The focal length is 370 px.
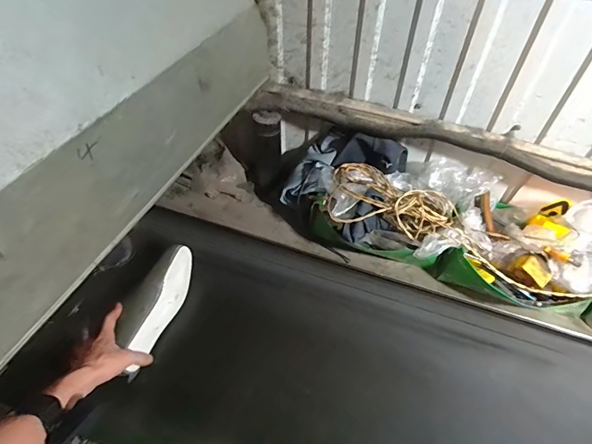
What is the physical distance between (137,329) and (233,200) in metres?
0.514

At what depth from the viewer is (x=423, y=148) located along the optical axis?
919mm

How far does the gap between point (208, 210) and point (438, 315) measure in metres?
0.735

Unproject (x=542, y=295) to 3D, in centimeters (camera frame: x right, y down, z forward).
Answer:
(56.8, 16.9, 79.6)

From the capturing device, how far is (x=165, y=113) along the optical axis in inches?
18.55

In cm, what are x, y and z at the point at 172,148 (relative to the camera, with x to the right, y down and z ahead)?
(-15.6, -9.4, 48.7)

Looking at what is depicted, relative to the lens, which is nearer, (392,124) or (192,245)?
(392,124)

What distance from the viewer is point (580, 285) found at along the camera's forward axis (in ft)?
2.488

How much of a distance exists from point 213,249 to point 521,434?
81.0cm

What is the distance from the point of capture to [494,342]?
0.814 metres

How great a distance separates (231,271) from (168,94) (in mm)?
558

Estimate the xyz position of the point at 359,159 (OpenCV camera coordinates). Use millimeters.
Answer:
(169, -163, 948)

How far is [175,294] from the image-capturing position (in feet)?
2.874

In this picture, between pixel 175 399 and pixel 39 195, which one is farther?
pixel 175 399

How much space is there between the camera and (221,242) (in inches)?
40.88

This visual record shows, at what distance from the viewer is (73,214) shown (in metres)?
0.368

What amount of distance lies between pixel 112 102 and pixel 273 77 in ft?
2.123

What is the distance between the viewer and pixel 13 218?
30.8cm

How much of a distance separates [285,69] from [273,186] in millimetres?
344

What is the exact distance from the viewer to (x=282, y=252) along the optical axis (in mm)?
1010

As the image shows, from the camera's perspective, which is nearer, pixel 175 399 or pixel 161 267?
pixel 175 399

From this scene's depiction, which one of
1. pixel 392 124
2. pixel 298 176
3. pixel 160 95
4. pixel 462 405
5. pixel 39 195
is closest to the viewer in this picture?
pixel 39 195

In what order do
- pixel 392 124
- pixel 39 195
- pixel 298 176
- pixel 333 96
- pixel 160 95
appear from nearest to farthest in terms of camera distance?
pixel 39 195, pixel 160 95, pixel 392 124, pixel 333 96, pixel 298 176
